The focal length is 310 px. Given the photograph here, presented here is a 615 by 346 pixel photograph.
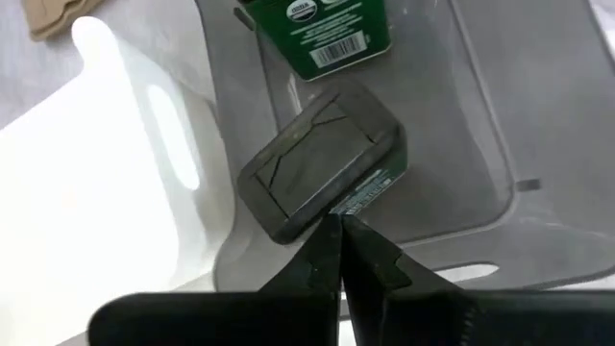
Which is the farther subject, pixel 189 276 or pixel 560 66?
pixel 560 66

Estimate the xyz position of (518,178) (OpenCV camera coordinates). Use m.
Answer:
(0.106, 0.002, 0.160)

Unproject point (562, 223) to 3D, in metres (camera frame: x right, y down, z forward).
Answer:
(0.124, 0.024, 0.153)

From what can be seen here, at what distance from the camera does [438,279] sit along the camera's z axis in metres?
0.063

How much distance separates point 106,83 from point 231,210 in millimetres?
85

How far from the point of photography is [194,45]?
0.228 metres

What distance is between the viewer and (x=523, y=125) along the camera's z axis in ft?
0.533

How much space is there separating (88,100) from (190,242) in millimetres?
130

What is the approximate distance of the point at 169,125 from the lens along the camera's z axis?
15.0 centimetres

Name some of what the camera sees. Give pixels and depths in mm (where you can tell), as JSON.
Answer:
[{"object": "dark grey rectangular tin", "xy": [322, 177]}, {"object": "green label", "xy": [317, 28], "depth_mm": 148}]

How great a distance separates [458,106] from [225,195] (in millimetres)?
139

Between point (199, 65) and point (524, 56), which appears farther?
point (199, 65)

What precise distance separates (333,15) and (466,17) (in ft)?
0.282

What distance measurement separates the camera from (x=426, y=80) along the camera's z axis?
0.179 metres

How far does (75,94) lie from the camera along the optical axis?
0.184 meters

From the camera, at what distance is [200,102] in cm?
20.7

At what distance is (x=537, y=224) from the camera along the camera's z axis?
15.6 centimetres

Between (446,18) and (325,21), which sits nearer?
(325,21)
